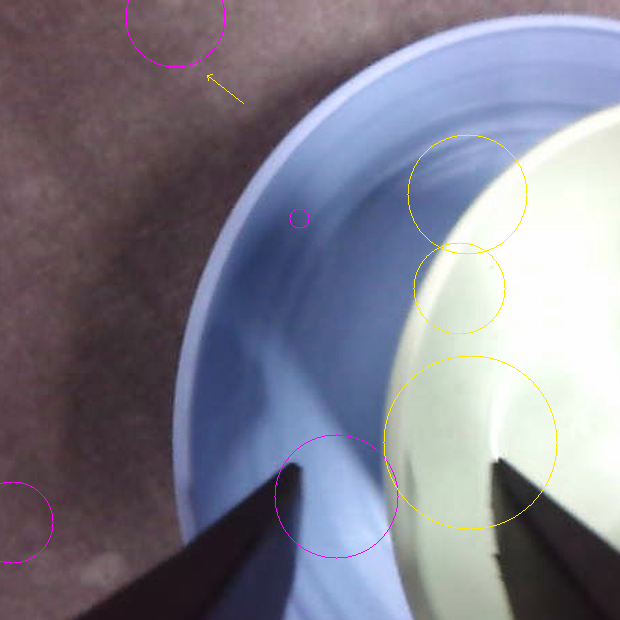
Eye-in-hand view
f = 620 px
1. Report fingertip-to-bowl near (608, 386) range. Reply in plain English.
Roughly 0.073 m.
